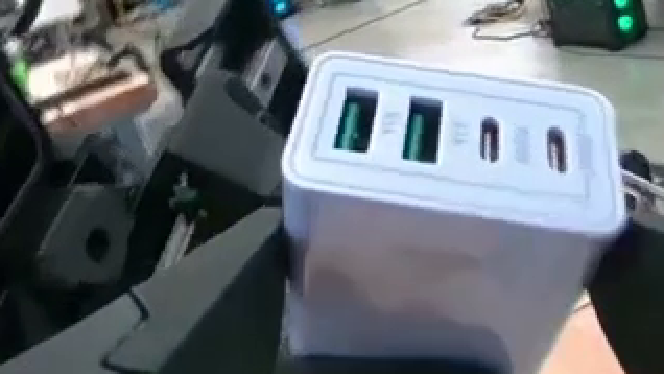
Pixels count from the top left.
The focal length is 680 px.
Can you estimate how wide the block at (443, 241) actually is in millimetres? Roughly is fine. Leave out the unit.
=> 43
